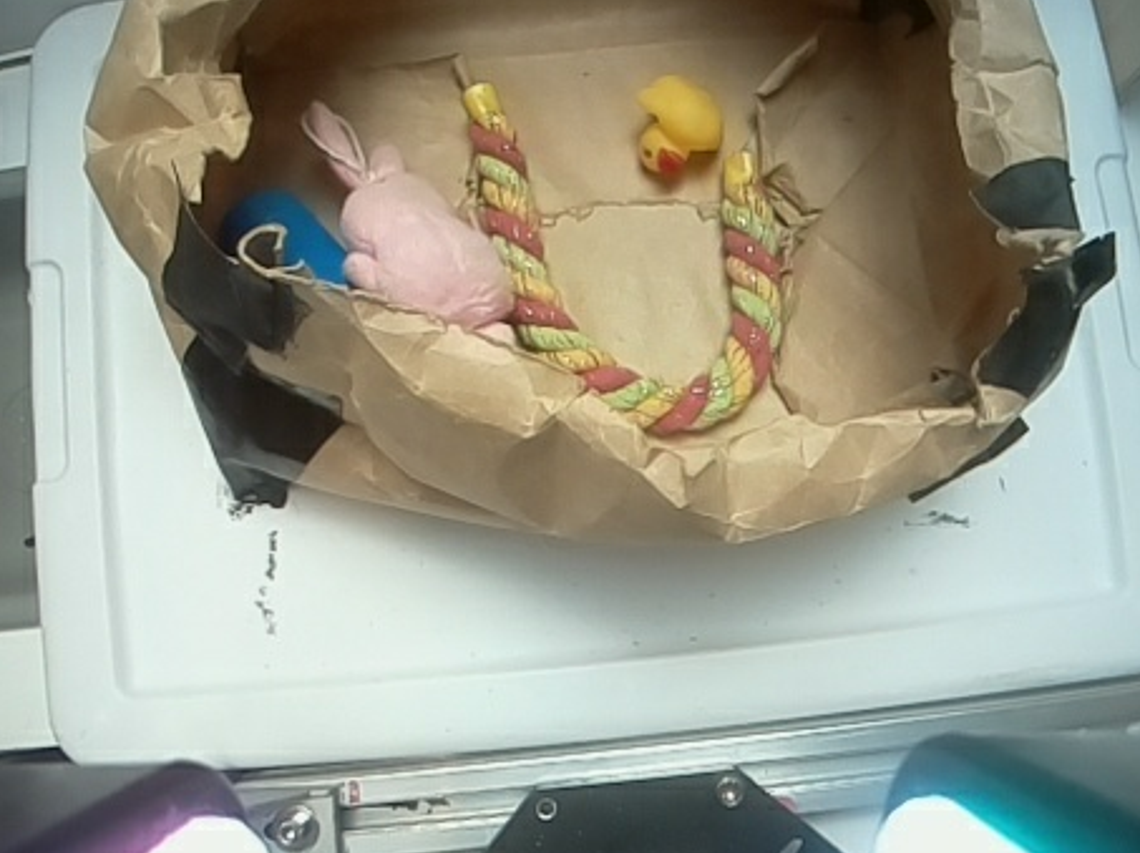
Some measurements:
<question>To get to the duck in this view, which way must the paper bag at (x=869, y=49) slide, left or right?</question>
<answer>left</answer>
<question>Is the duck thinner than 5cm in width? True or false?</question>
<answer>True</answer>
